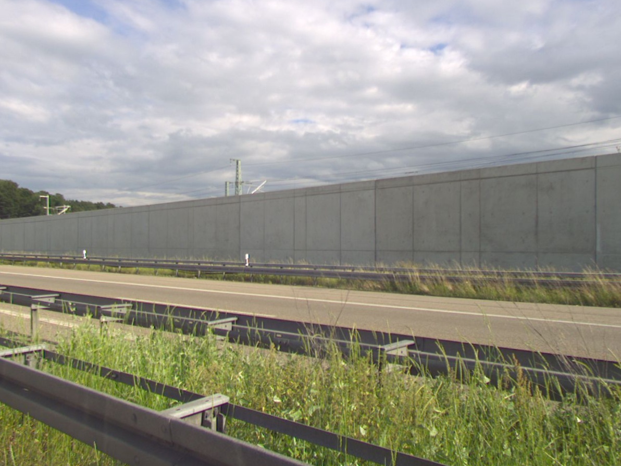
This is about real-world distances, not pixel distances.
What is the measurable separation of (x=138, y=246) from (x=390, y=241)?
2205 cm

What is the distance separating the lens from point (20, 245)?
51003 mm

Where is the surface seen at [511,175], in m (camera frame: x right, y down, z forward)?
(8.78, -2.44, 23.73)

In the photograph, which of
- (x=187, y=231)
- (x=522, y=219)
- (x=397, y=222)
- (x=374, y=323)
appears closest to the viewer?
(x=374, y=323)

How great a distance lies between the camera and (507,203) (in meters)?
23.8

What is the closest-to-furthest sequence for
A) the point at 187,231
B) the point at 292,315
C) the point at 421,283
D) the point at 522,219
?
the point at 292,315, the point at 421,283, the point at 522,219, the point at 187,231

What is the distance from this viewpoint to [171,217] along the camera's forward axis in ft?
125

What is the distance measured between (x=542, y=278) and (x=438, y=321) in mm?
9047

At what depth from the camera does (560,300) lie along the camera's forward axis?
16671mm

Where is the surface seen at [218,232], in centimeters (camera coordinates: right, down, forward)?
(-632, -1, 3490)

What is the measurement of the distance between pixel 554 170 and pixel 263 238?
1653cm

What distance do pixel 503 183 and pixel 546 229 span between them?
8.71ft

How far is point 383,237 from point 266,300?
13207 millimetres

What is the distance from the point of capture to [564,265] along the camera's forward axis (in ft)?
73.7

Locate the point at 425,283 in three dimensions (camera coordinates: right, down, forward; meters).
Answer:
(4.24, 1.82, 19.78)

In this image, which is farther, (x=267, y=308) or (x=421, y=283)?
(x=421, y=283)

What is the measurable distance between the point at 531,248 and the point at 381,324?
14.9m

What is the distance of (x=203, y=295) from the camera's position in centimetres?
1688

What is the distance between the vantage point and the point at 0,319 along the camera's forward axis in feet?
33.8

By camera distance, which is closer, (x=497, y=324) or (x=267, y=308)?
(x=497, y=324)

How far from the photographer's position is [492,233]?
2419cm

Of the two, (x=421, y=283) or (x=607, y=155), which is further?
(x=607, y=155)

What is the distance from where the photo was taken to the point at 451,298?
59.7 feet
